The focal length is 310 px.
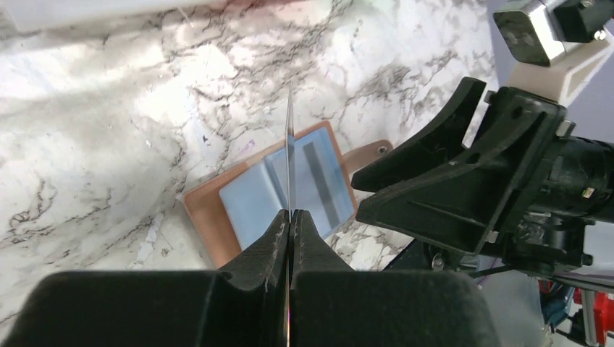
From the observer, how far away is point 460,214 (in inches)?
8.04

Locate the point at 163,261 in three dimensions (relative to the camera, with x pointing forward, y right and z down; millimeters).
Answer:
(214, -100, 58)

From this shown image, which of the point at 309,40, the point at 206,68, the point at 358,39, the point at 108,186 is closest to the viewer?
the point at 108,186

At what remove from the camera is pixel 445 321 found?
31mm

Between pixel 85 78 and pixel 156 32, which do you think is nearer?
pixel 85 78

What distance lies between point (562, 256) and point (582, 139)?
0.736 ft

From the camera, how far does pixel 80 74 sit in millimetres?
184

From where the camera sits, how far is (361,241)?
1.130ft

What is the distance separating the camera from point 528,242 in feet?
1.239

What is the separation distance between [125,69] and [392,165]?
0.646 ft

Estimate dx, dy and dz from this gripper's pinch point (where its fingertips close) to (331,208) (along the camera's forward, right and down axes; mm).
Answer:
(160, 28, 12)

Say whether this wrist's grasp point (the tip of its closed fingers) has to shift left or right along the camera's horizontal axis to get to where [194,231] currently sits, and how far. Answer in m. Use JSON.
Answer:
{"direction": "left", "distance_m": 0.077}

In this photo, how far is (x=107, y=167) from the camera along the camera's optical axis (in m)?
0.193

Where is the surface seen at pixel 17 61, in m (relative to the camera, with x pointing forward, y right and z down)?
(0.167, -0.157, -0.062)

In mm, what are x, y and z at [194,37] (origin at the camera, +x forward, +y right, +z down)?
(228, -84, -102)

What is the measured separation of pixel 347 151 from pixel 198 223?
172 mm

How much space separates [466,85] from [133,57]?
0.233m

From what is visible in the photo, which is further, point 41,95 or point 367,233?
point 367,233

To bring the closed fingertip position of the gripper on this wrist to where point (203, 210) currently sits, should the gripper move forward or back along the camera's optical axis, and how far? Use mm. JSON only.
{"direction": "forward", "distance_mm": 72}

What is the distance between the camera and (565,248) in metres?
0.357

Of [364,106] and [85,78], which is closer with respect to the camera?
[85,78]

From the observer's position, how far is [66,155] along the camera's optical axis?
18.0cm

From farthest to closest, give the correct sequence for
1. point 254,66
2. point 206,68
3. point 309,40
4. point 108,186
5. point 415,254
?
1. point 415,254
2. point 309,40
3. point 254,66
4. point 206,68
5. point 108,186

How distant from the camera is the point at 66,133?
18.0cm

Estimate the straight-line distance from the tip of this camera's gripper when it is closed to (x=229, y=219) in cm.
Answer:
9.8

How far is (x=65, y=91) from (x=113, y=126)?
3.0 centimetres

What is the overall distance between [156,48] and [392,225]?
200mm
